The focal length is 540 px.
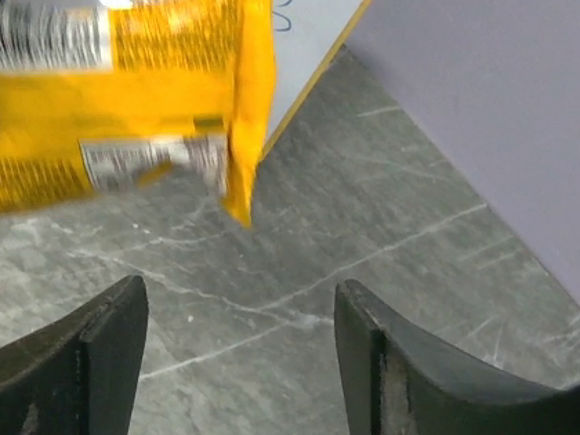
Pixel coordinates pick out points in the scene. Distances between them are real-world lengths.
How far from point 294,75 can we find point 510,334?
34.6 centimetres

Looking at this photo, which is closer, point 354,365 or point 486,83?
point 354,365

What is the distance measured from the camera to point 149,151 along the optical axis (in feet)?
0.429

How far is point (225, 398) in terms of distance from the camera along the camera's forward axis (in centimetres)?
43.7

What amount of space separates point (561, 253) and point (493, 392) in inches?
24.05

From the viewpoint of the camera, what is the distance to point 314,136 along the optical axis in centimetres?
57.9

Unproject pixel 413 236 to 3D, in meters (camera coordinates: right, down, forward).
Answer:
(0.129, 0.020, 0.577)

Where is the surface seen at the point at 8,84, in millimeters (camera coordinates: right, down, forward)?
(-67, -31, 125)

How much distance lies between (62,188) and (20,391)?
7.7 cm

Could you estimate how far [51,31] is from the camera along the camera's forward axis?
12.2cm

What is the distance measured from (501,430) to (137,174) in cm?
10.5

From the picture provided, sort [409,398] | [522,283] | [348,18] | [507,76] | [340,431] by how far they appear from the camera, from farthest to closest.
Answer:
[522,283]
[507,76]
[348,18]
[340,431]
[409,398]

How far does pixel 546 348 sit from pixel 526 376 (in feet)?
0.147

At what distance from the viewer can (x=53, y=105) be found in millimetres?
126

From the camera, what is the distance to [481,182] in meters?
0.638

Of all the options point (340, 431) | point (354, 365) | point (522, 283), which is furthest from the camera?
point (522, 283)

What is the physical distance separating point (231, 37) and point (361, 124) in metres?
0.486

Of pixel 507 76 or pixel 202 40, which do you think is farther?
pixel 507 76

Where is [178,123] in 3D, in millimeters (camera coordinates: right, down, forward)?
(-27, -23, 132)

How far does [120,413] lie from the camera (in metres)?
0.114

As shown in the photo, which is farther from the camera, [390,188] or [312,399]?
[390,188]

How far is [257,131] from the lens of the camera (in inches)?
5.61

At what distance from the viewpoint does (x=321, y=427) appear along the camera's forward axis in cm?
45.8
